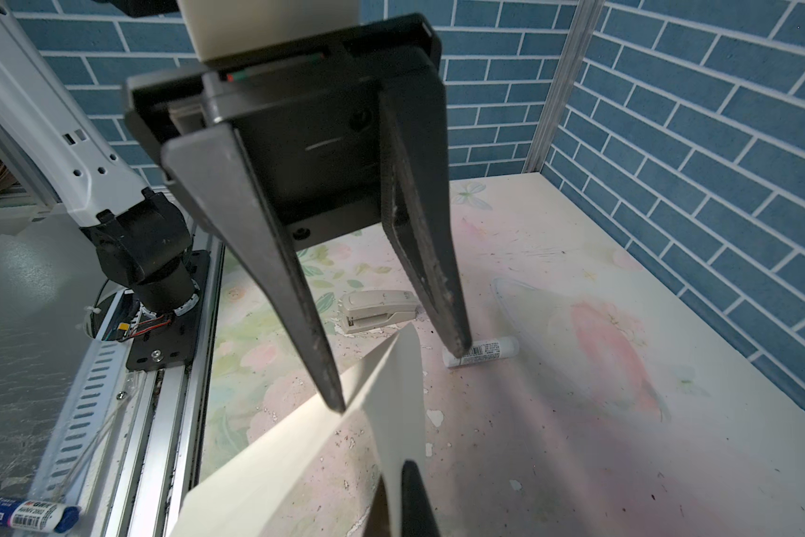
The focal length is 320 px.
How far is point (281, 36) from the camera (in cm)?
10.4
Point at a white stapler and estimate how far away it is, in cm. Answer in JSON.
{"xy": [377, 312], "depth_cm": 42.6}
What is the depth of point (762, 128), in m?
0.42
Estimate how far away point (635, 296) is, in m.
0.52
